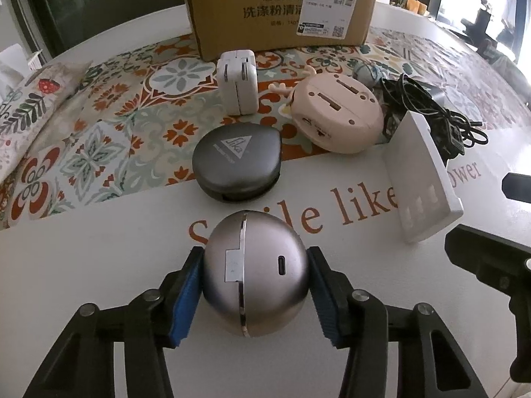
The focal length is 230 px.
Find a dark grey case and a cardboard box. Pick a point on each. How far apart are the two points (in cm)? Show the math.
Dark grey case: at (236, 163), depth ≈ 12.8 cm
Cardboard box: at (221, 8), depth ≈ 18.1 cm
Gap in the image plane ≈ 17.6 cm
Depth gap = 18.1 − 12.8 = 5.3 cm
Straight-line distance = √(gap in the image plane² + depth gap²) = √(17.6² + 5.3²) = 18.4 cm
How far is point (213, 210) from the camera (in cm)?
14.4
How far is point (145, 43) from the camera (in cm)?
30.1
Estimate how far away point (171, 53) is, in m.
0.262
